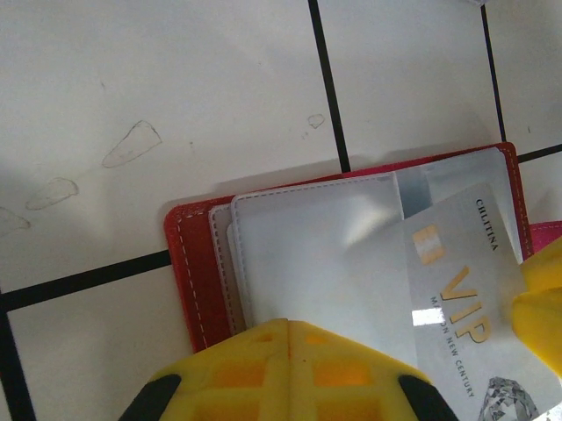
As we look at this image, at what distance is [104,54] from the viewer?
0.272ft

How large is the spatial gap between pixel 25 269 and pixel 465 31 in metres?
0.18

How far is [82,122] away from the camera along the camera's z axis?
8.0 centimetres

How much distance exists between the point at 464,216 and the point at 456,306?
2.9 cm

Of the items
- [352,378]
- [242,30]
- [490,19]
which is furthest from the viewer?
[490,19]

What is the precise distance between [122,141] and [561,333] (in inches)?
4.97

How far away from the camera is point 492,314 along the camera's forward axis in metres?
0.11

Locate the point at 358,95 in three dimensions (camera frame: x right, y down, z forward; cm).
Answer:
(2.8, -4.1, 12.1)

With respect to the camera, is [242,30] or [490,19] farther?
[490,19]

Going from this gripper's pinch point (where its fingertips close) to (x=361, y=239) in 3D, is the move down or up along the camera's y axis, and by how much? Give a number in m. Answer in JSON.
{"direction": "up", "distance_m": 0.026}

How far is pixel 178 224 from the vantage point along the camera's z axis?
0.09 m

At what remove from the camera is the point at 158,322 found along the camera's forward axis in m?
0.09

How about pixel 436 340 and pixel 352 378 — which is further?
pixel 436 340

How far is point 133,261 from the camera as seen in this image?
8.5 centimetres

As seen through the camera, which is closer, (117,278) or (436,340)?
(117,278)

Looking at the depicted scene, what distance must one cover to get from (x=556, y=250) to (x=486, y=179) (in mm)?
37

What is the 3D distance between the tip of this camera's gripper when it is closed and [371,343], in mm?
30

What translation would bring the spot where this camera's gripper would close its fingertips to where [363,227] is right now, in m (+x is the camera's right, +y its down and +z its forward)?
(0.025, -0.030, 0.013)

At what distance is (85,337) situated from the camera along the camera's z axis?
0.08 m

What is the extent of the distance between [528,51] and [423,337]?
6.46 inches

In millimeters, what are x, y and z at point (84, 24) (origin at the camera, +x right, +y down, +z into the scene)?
(-46, -44, 81)

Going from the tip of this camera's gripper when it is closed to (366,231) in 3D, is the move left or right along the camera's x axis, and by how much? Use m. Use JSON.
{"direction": "right", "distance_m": 0.025}

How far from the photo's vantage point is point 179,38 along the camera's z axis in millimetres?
92

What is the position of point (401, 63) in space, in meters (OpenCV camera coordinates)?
(0.047, -0.057, 0.132)

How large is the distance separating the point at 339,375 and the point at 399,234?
53mm

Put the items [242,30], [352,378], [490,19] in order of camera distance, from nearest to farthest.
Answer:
[352,378] → [242,30] → [490,19]

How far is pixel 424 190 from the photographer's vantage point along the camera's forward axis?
12.4cm
